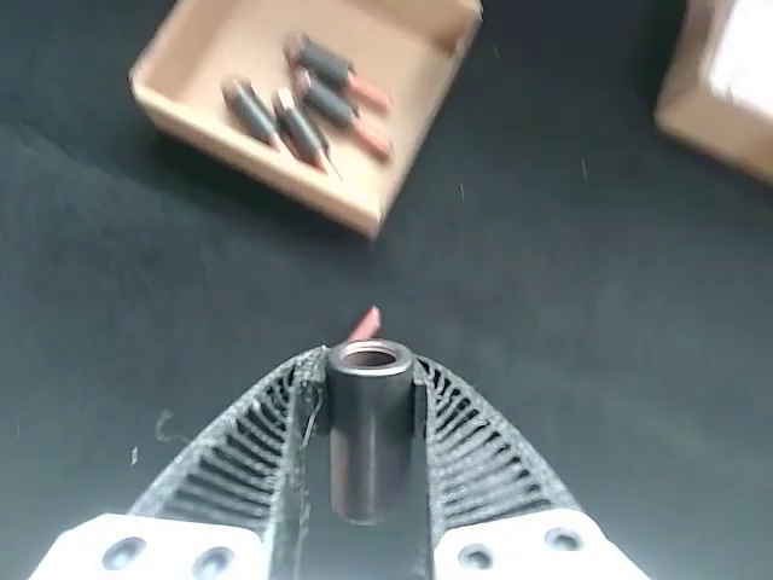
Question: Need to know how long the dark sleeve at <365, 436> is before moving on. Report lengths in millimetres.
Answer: ~43 millimetres.

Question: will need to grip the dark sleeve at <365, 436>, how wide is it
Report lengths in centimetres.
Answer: ~1.9 centimetres.

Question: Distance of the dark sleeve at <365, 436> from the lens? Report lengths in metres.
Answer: ~0.121 metres.

